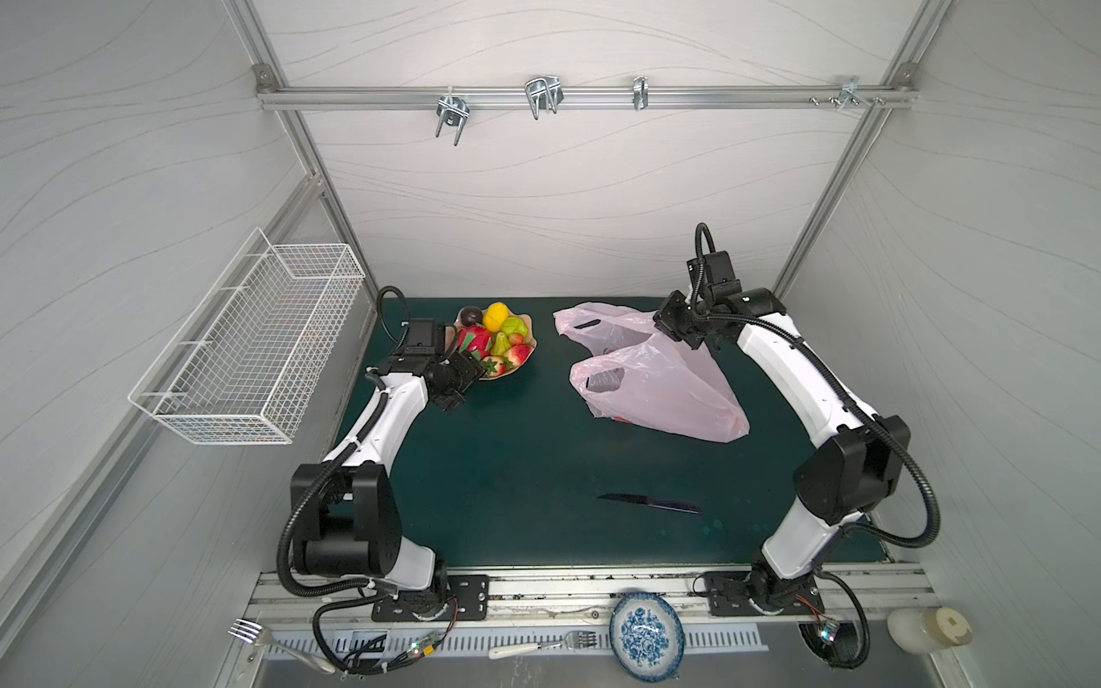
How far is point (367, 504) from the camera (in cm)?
43.3
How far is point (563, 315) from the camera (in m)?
0.909
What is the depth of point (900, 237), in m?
0.840
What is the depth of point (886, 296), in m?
0.866
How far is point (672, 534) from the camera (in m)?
0.832
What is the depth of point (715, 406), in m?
0.870
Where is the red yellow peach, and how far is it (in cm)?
(520, 351), 103.0 cm
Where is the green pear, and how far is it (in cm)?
(500, 347), 104.4 cm
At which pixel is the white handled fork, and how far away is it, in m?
(573, 638), 0.714 m
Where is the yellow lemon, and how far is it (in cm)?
(496, 315), 109.6 cm
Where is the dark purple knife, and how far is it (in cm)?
(656, 503), 86.9 cm
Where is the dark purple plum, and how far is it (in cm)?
(471, 316), 109.1 cm
